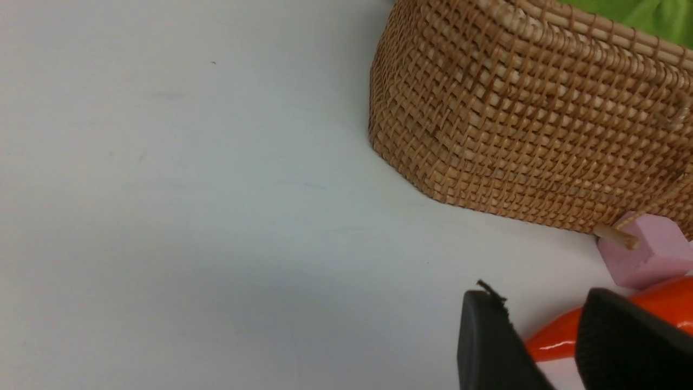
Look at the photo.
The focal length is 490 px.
**Question:** Find the depth of the point at 190,54.
(a) 0.345 meters (b) 0.197 meters (c) 0.113 meters
**Answer:** (a) 0.345 meters

**Question:** Find the depth of the point at 605,70.
(a) 0.246 meters (b) 0.832 meters (c) 0.452 meters
**Answer:** (a) 0.246 meters

**Question:** Find the depth of the point at 41,133.
(a) 0.500 meters (b) 1.880 meters (c) 0.258 meters (d) 0.970 meters
**Answer:** (c) 0.258 meters

**Question:** Find the depth of the point at 55,87.
(a) 0.142 meters (b) 0.284 meters
**Answer:** (b) 0.284 meters

**Question:** Find the depth of the point at 415,86.
(a) 0.102 meters (b) 0.492 meters (c) 0.291 meters (d) 0.172 meters
**Answer:** (c) 0.291 meters

**Question:** Find the depth of the point at 515,145.
(a) 0.136 meters (b) 0.277 meters
**Answer:** (b) 0.277 meters

